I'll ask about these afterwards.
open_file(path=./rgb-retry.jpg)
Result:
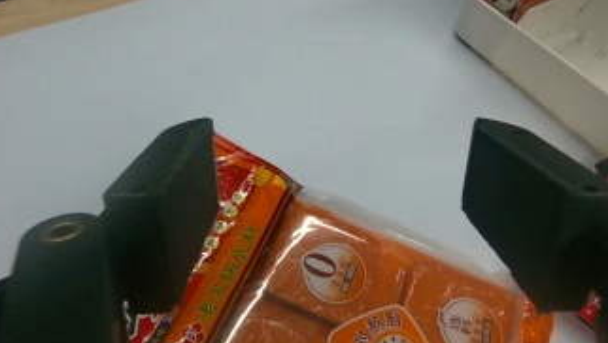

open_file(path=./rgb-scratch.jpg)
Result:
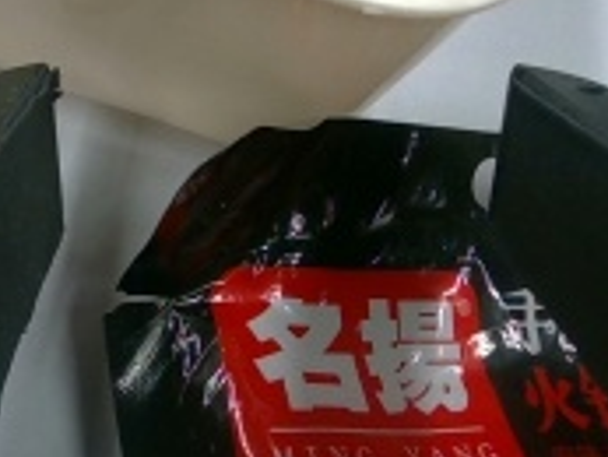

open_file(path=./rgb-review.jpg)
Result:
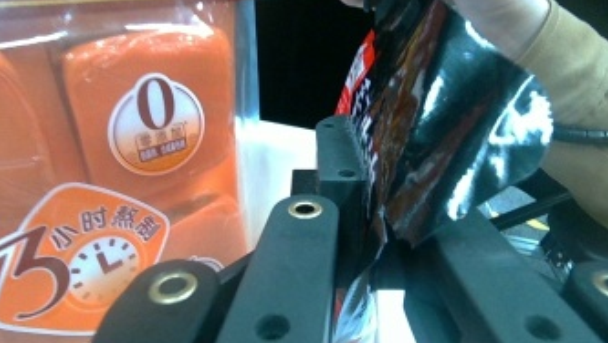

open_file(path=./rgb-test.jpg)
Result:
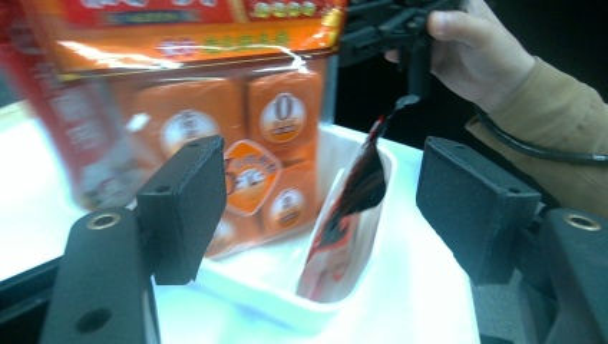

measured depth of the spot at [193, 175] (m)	0.08
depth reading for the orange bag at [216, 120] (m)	0.20
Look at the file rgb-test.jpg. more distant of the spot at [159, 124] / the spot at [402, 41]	spot at [402, 41]
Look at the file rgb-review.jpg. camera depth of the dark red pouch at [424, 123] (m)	0.07
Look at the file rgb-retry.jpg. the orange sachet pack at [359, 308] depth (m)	0.22
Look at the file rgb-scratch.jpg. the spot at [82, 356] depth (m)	0.11
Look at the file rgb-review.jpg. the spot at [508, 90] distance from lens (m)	0.06
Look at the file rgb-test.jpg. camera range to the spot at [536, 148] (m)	0.33
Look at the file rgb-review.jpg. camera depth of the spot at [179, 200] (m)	0.16
